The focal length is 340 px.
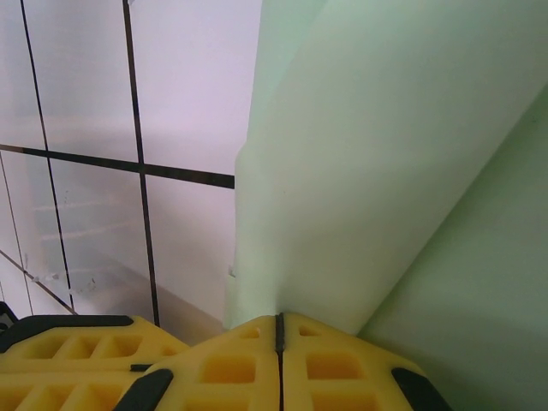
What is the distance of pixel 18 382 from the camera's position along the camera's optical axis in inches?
3.53

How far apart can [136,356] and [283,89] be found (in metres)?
0.086

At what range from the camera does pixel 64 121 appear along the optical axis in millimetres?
166

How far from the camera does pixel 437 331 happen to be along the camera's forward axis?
0.225 feet

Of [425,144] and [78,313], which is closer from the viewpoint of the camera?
[425,144]

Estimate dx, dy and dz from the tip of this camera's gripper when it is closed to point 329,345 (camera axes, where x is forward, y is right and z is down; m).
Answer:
(-0.021, 0.010, -0.005)

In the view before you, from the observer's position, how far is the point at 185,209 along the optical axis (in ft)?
0.380

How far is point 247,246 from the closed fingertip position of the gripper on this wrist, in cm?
2.6

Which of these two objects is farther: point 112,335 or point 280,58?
point 112,335

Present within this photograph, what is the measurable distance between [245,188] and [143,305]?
8.9 cm

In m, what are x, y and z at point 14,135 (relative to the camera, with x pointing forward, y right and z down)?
(0.221, -0.170, -0.048)

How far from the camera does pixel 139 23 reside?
11.1 centimetres

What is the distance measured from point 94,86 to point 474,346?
0.156 meters

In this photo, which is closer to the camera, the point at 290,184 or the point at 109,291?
the point at 290,184

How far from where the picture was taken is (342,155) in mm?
72

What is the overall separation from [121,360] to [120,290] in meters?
0.071

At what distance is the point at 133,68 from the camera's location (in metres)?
0.119

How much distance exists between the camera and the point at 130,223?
14.3 cm

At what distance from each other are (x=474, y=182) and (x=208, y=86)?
0.073m

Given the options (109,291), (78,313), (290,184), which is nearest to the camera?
(290,184)

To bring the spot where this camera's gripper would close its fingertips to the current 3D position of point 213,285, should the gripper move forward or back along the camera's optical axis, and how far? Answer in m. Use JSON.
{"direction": "forward", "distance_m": 0.021}

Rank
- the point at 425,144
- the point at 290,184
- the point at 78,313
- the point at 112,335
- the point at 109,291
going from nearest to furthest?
1. the point at 425,144
2. the point at 290,184
3. the point at 112,335
4. the point at 109,291
5. the point at 78,313

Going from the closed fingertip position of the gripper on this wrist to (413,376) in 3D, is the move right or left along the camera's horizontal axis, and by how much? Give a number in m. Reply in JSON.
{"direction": "right", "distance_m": 0.023}

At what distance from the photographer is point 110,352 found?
4.09 inches

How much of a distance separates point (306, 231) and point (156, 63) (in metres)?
0.076

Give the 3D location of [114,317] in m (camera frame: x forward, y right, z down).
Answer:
(0.118, -0.056, 0.038)

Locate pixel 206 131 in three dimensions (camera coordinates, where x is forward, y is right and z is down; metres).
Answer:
(0.101, -0.020, -0.023)
